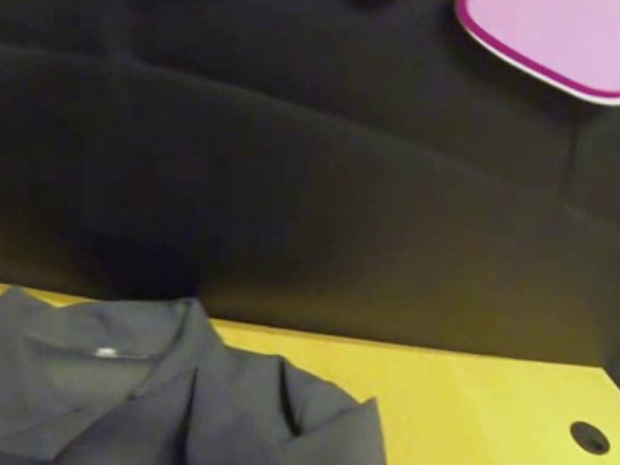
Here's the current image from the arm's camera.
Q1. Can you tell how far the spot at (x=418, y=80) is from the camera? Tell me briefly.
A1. Close to 11.1 inches.

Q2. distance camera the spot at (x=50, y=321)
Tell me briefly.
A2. Estimated at 14.2 inches.

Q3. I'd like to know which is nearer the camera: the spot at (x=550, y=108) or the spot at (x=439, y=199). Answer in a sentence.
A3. The spot at (x=550, y=108) is closer to the camera.

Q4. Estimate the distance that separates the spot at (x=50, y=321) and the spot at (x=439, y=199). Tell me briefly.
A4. approx 12.2 inches

